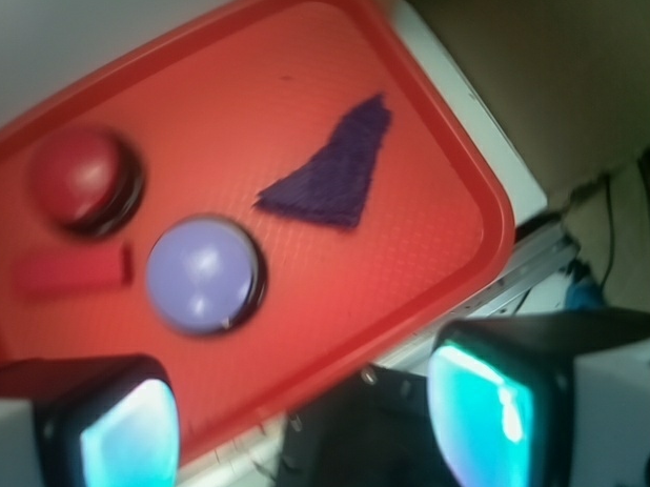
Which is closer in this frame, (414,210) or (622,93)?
(622,93)

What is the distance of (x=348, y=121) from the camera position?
0.278 meters

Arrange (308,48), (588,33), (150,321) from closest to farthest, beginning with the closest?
(588,33)
(150,321)
(308,48)

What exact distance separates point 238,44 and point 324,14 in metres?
0.080

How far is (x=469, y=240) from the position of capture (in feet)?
0.896

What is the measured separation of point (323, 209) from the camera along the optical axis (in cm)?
25.7

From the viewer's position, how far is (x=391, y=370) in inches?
9.34

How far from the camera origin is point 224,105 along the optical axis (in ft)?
0.904

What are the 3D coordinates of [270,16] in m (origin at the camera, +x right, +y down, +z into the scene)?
(-0.046, -0.197, 0.292)

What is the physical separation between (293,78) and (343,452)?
27.9 centimetres

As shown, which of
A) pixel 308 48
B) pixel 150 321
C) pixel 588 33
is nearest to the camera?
pixel 588 33

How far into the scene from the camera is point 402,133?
283 millimetres

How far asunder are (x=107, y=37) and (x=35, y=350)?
0.263m

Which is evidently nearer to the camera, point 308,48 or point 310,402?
point 310,402

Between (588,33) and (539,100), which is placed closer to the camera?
(588,33)

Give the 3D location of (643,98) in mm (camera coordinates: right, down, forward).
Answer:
(185, -84, 186)

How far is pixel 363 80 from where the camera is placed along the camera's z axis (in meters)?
0.288

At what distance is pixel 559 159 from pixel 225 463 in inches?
13.23

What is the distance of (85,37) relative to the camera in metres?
0.272

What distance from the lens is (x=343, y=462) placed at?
8.18 inches

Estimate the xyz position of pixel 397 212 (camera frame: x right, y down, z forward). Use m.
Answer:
(0.056, -0.024, 0.272)

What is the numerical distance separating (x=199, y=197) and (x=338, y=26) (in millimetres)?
188

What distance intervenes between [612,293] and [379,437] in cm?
22.2
